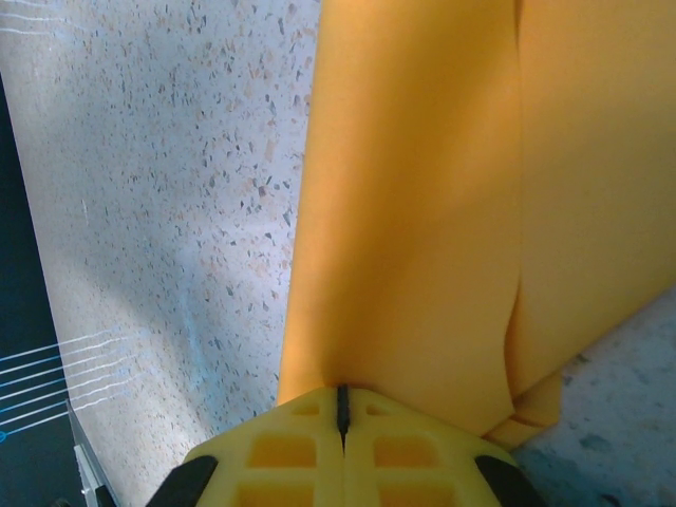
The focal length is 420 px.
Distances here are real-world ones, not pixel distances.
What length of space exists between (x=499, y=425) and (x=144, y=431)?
265mm

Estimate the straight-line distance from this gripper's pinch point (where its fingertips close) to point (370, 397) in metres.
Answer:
0.012

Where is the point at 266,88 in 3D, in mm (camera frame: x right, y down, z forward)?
(-18, -41, 99)

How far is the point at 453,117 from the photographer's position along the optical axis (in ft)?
0.204

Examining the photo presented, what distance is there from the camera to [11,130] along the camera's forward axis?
1.684 ft

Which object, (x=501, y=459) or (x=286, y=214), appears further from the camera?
(x=286, y=214)

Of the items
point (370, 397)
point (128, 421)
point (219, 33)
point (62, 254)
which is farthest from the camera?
point (62, 254)

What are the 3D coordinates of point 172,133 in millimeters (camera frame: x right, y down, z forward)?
(-59, -44, 146)

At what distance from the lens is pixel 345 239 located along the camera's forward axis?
0.081 metres

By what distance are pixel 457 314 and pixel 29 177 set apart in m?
0.568

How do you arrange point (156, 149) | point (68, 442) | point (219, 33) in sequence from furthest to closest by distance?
1. point (68, 442)
2. point (156, 149)
3. point (219, 33)

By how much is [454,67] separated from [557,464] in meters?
0.061

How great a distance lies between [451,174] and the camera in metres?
0.064

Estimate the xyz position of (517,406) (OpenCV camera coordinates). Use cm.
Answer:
(2.8, 2.4, 6.5)

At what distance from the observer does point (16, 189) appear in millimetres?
531

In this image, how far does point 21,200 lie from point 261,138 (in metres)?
0.587

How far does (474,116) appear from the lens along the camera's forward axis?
0.197ft

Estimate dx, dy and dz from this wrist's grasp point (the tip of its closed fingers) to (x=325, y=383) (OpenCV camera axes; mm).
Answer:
(-5, -6, 2)

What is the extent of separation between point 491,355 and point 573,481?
21 mm

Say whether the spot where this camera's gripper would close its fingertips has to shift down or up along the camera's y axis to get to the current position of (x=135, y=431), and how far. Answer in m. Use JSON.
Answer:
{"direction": "down", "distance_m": 0.088}

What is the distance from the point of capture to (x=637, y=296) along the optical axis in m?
0.050

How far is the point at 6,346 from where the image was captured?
55.7 cm

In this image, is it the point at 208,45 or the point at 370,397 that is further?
the point at 208,45

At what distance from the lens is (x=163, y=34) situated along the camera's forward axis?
0.137 metres

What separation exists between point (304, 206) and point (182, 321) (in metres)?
0.109

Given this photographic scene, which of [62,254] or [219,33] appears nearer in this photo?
[219,33]

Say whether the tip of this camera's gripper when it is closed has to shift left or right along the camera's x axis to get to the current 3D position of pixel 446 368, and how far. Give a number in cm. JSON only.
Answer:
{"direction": "right", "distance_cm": 1.7}
